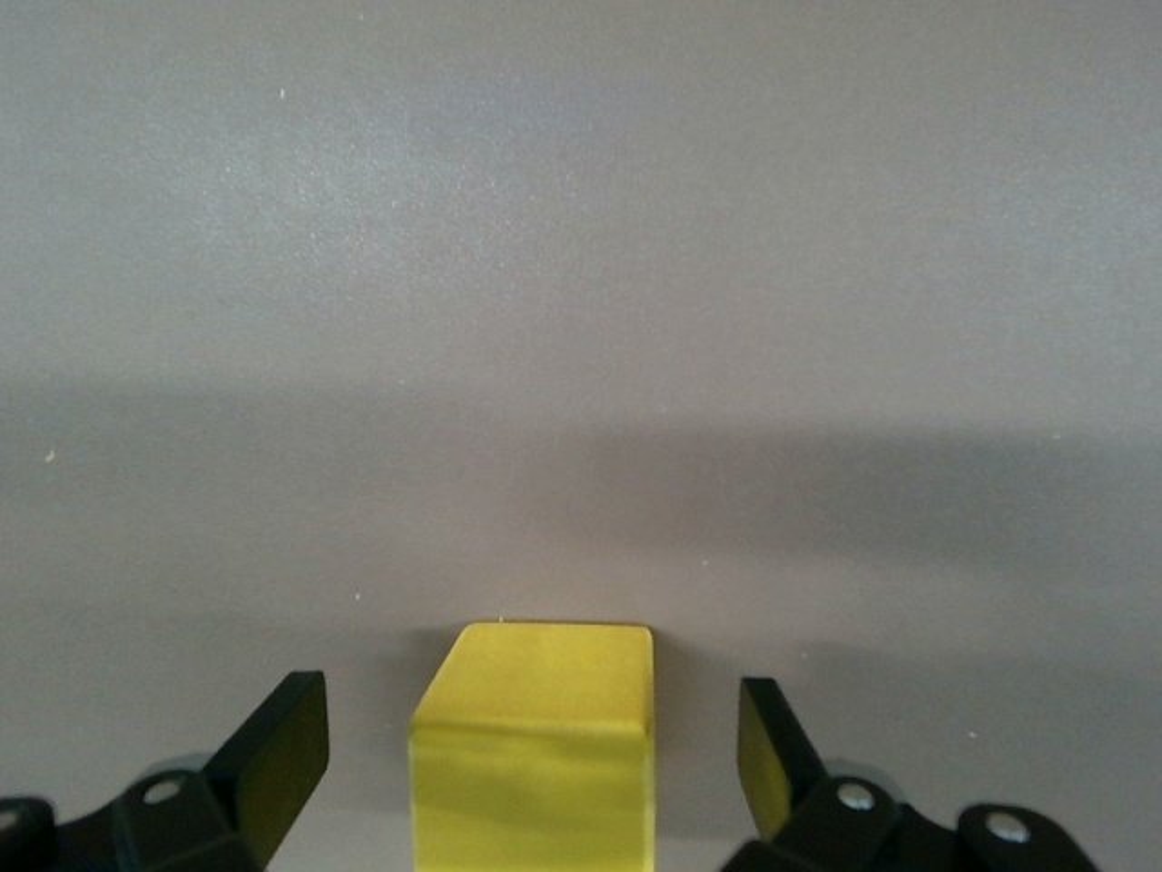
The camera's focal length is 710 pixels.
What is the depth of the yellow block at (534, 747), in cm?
14.1
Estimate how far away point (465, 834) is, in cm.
13.9
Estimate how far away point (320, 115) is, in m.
0.170
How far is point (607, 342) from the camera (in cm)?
17.3
